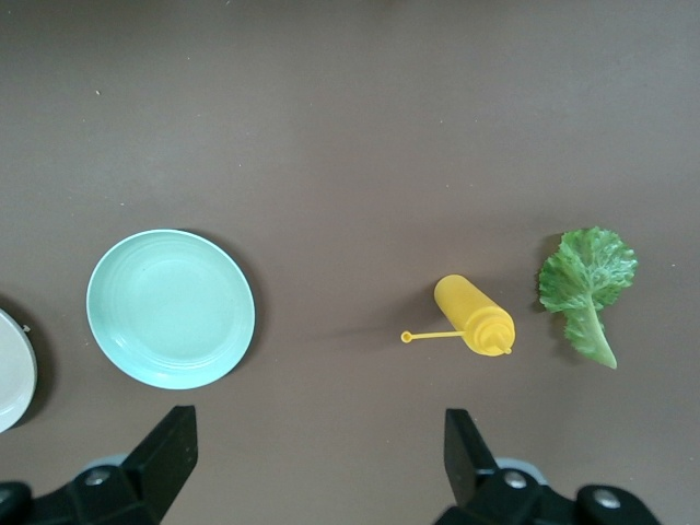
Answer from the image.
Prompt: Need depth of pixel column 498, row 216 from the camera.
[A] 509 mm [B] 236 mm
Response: [A]

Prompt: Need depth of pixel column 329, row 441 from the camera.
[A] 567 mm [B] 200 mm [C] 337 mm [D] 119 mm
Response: [A]

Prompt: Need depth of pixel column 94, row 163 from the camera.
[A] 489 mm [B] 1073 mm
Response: [A]

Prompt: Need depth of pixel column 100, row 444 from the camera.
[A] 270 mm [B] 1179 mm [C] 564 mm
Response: [C]

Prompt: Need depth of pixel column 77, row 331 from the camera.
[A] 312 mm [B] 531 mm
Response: [B]

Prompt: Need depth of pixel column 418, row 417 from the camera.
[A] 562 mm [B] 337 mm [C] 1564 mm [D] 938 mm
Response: [A]

